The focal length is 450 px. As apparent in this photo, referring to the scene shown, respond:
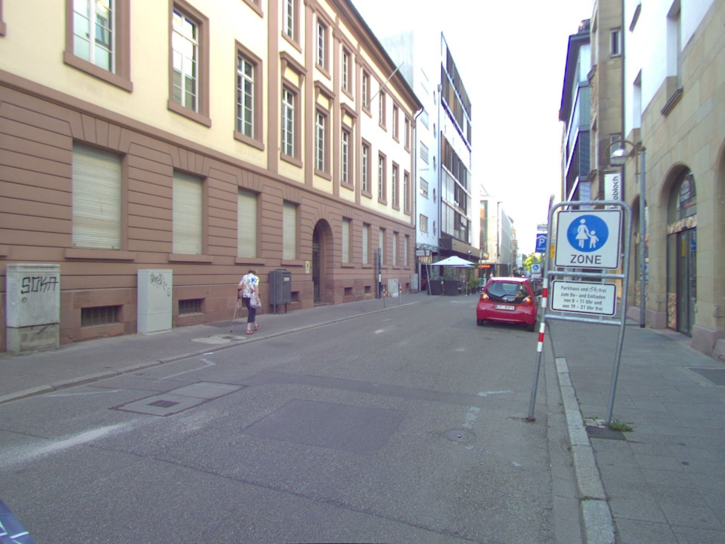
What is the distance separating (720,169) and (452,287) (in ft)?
74.9

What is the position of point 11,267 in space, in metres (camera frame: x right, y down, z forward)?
(-6.03, -0.07, 7.48)

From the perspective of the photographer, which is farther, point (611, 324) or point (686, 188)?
point (611, 324)

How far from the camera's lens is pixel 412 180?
33.4 meters

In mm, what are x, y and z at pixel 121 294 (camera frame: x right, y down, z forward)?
(-5298, 482, 9707)

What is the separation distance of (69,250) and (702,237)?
41.2ft

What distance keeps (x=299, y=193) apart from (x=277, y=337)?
25.6ft

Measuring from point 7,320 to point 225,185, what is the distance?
694 cm

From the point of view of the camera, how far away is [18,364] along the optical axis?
6767 mm

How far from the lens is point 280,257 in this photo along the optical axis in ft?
52.6

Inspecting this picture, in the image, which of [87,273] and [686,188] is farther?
[686,188]

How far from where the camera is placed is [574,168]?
1387 inches

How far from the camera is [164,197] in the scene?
1094cm

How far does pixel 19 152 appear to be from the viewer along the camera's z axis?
7749mm

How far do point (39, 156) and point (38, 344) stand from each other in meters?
3.35

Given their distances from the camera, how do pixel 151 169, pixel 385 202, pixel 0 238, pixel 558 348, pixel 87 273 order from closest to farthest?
pixel 0 238, pixel 87 273, pixel 558 348, pixel 151 169, pixel 385 202

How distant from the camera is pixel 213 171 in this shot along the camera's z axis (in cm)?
1267

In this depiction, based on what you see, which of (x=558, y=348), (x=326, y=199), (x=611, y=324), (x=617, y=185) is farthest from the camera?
(x=326, y=199)

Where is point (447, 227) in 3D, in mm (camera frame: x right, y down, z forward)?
(8398, -4252, 45286)

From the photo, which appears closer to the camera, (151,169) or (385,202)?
(151,169)

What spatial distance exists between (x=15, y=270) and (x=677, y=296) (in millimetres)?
14061

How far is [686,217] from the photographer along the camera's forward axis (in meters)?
11.5

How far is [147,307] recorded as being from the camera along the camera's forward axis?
1005 centimetres
